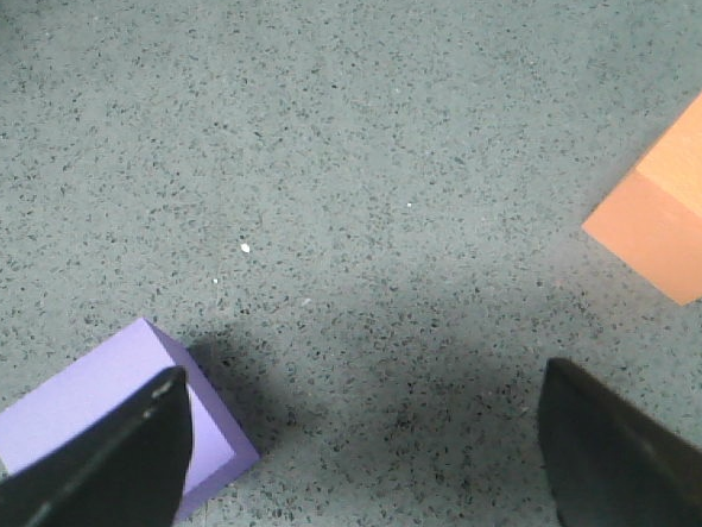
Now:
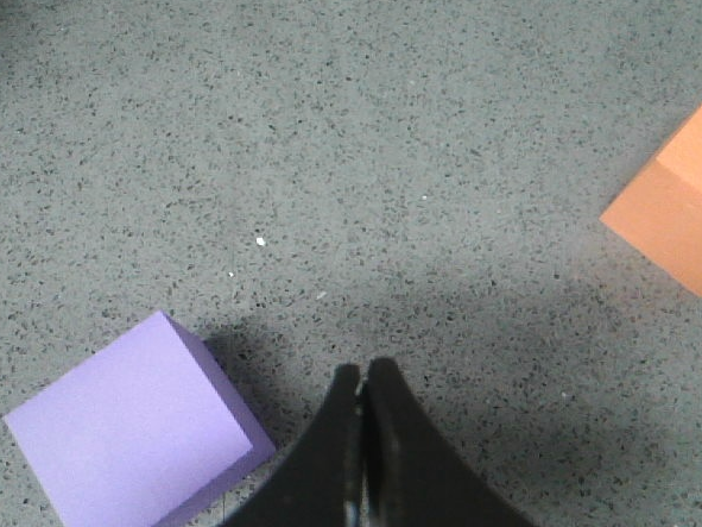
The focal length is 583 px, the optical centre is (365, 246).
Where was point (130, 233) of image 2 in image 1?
[113, 239]
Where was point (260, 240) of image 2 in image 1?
[245, 247]
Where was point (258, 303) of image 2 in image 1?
[242, 310]
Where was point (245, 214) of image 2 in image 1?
[230, 221]
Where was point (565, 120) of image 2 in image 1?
[548, 130]
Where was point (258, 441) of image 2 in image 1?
[241, 449]
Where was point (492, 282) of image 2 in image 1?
[475, 289]
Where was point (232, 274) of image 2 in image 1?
[216, 280]
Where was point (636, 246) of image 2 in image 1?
[617, 254]
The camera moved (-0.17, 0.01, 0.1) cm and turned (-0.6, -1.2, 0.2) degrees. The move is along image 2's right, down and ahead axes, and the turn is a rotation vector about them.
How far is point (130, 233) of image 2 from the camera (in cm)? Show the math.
In image 1: (113, 239)
Lens distortion: small
Without the rotation = (113, 239) rotated by (0.6, 1.2, -0.2) degrees = (127, 234)
Parallax in x = 127 - 130 = -3 px, too small to triangulate
Depth by eye ≈ 28.3 cm
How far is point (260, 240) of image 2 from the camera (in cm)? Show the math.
In image 1: (245, 247)
Lens distortion: small
Without the rotation = (245, 247) rotated by (0.6, 1.2, -0.2) degrees = (258, 241)
Parallax in x = 258 - 260 = -2 px, too small to triangulate
Depth by eye ≈ 28.3 cm
